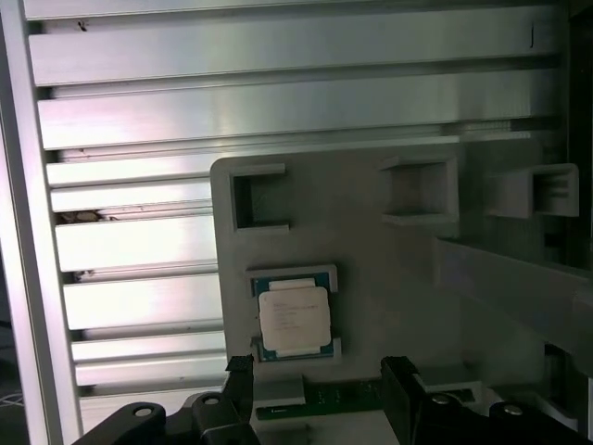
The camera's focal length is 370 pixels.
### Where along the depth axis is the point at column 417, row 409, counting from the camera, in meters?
0.110 m

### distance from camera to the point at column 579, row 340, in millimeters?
117 mm

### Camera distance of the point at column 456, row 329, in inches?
9.7 in

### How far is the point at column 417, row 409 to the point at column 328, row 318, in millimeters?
120 mm

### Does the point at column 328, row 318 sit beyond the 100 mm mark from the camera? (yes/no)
yes

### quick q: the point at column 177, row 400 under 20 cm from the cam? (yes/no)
no

